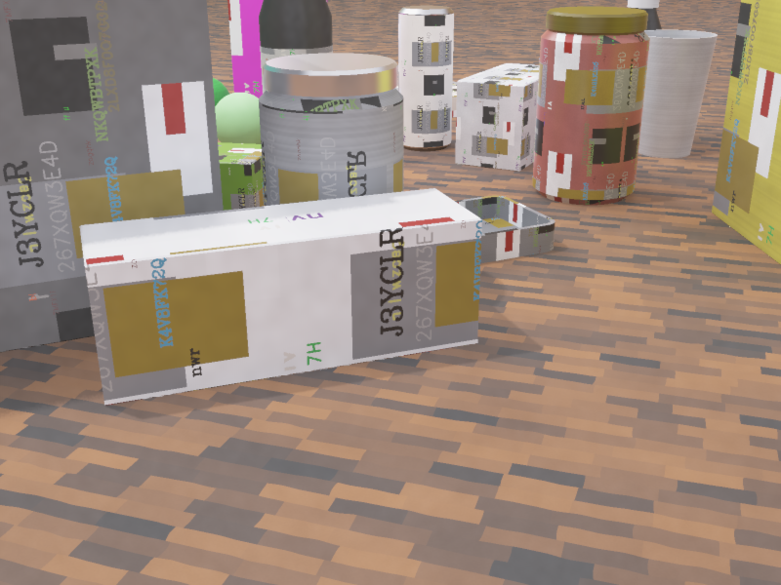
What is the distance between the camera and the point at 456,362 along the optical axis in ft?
1.490

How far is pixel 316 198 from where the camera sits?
484 mm

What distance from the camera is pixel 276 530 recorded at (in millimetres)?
328

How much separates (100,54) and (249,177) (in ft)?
0.663

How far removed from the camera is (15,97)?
427mm

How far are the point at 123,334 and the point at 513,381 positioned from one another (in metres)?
0.185

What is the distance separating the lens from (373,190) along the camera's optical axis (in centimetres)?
49.0

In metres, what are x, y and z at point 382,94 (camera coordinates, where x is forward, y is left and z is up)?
(0.481, 0.004, 0.107)

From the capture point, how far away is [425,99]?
85.5 centimetres

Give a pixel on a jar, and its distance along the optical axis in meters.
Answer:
(590, 103), 0.672 meters

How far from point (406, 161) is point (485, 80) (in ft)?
0.345

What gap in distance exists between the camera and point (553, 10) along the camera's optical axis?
2.256ft

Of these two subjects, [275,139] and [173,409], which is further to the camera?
[275,139]

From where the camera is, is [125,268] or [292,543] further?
[125,268]

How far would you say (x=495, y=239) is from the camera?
1.918 ft

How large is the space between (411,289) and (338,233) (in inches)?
1.94

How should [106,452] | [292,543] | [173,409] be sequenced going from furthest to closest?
1. [173,409]
2. [106,452]
3. [292,543]

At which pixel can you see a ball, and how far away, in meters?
(238, 119), 0.847 meters

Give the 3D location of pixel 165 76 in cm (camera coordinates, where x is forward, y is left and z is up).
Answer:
(45.2, 11.4, 11.0)
